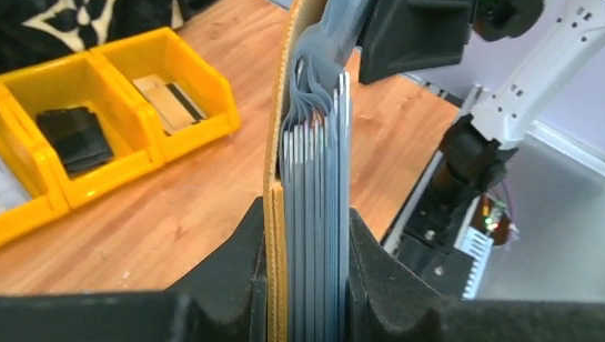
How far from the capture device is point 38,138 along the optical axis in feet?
1.70

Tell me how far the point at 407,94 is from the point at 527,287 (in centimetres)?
37.6

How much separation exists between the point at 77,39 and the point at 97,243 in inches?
10.53

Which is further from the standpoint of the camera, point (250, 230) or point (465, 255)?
point (465, 255)

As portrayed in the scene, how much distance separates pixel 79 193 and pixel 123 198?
0.06 meters

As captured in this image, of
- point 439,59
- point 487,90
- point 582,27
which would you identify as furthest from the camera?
point 487,90

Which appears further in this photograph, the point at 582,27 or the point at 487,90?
the point at 487,90

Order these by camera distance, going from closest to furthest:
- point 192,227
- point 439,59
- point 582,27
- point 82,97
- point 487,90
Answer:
point 439,59 < point 582,27 < point 192,227 < point 82,97 < point 487,90

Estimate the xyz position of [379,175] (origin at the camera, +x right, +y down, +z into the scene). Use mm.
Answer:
(113, 7, 706)

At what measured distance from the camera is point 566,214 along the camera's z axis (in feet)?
2.45

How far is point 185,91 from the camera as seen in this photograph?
709 millimetres

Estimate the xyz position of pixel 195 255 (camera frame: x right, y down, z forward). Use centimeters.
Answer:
(-12.3, 9.8, 56.2)

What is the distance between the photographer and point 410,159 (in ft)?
2.44

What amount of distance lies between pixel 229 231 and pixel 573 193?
1.881 feet

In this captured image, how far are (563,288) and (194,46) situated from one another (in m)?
0.67

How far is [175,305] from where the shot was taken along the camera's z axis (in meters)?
0.04

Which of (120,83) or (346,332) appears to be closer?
(346,332)

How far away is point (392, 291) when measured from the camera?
0.271 feet

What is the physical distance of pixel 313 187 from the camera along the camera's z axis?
0.321ft

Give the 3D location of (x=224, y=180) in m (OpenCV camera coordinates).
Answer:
(-0.102, 0.012, 0.639)

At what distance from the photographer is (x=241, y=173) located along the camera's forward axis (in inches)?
25.67

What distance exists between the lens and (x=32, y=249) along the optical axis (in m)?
0.52

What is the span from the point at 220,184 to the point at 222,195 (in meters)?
0.02
